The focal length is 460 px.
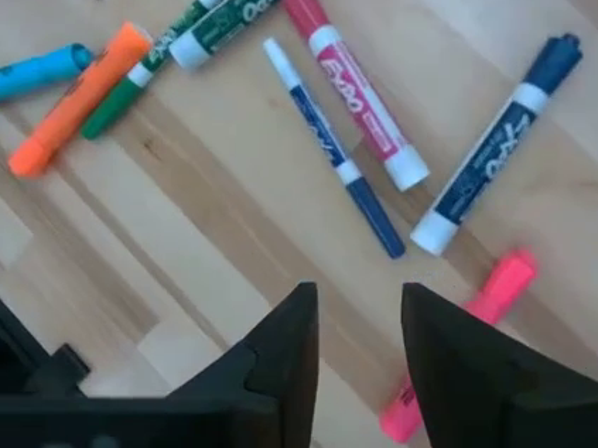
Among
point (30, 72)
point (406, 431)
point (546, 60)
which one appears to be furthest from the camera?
point (30, 72)

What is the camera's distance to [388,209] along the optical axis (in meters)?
0.246

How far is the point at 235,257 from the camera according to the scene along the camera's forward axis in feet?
0.891

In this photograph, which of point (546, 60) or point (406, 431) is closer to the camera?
point (546, 60)

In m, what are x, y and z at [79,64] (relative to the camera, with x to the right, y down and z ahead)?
(-0.129, -0.094, 0.272)

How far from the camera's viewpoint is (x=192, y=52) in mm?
249

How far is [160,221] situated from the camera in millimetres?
282

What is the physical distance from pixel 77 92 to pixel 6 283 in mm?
145

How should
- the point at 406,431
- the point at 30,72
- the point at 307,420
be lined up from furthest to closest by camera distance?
the point at 30,72 → the point at 406,431 → the point at 307,420

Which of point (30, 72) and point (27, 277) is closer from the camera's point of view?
point (30, 72)

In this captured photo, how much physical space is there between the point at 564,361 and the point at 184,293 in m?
0.215

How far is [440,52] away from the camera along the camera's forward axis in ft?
0.756

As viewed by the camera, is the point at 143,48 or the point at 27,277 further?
the point at 27,277

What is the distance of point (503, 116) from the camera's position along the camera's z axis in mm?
214

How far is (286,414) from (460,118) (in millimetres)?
205

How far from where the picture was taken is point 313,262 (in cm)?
26.0

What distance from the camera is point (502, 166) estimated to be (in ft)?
0.712

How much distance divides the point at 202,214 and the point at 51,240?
0.110m

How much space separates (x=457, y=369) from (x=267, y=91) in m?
0.212

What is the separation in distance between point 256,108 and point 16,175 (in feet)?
0.563

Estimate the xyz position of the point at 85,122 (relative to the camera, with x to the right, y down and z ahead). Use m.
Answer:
(-0.129, -0.062, 0.281)

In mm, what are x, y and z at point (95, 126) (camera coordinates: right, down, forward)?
(-120, -58, 275)

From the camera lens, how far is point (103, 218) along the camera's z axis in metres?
0.292
